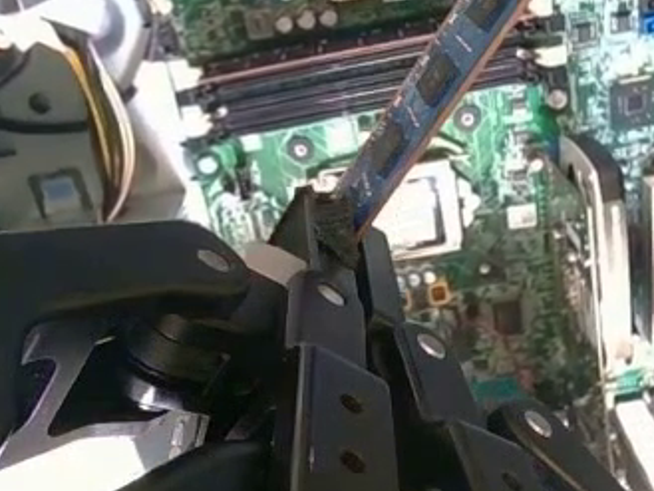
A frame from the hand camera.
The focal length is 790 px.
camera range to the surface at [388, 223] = 366 mm
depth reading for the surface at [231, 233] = 376 mm
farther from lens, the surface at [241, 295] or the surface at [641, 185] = The surface at [641, 185]
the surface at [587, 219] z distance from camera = 297 mm
